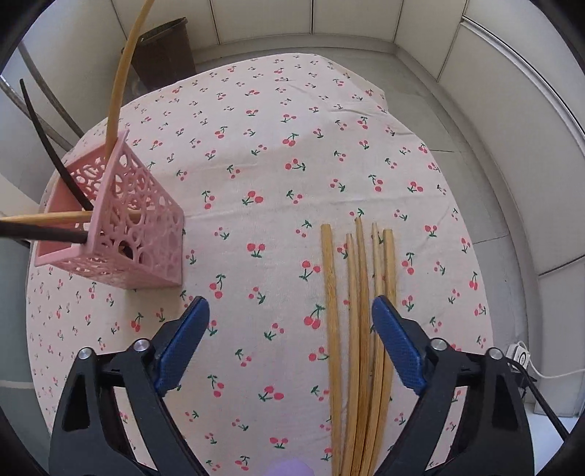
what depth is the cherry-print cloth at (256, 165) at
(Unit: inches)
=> 7.6 inches
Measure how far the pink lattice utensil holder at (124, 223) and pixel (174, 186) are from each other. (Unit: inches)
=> 4.0 inches
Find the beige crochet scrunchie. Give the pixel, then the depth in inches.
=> not visible
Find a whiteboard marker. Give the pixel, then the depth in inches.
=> not visible
